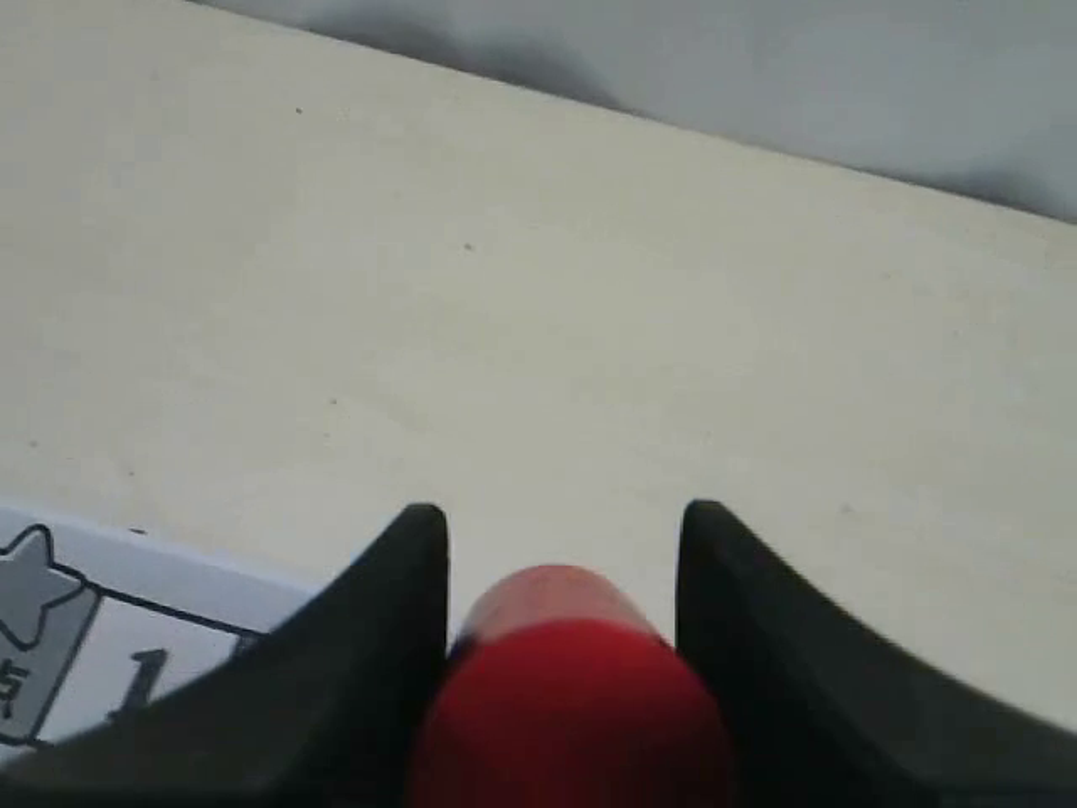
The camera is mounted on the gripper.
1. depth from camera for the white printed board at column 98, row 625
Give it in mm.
268
